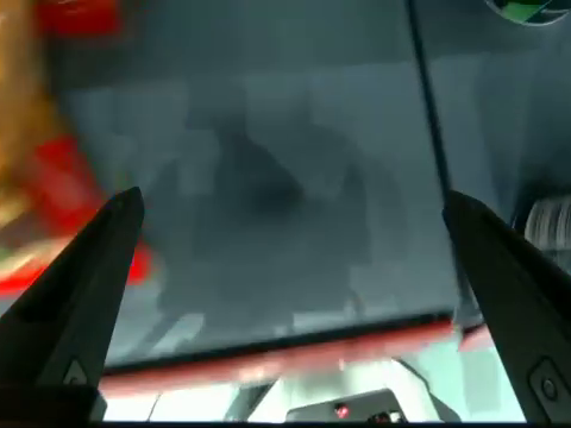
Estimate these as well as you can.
the surface at [230, 33] depth from viewpoint:
204 mm.
lens-to-surface at [88, 24] distance:
188 mm.
the surface at [187, 65] or the surface at [67, 167] in front:
The surface at [67, 167].
